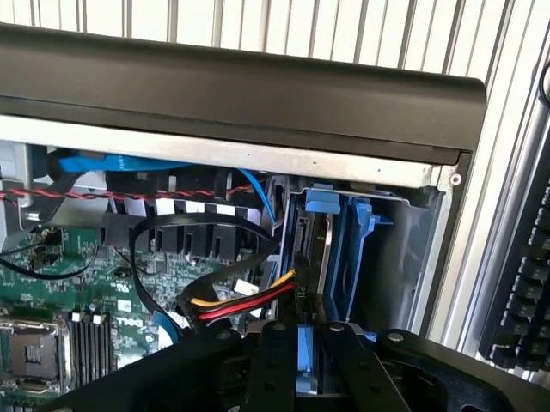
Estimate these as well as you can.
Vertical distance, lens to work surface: 320mm
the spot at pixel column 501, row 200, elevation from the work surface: 0mm
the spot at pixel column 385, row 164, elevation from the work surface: 174mm
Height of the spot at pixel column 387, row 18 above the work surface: 0mm
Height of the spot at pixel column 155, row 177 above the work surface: 108mm
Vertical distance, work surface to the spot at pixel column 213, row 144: 173mm
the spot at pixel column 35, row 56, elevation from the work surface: 172mm
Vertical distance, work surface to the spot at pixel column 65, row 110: 172mm
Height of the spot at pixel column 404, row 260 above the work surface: 137mm
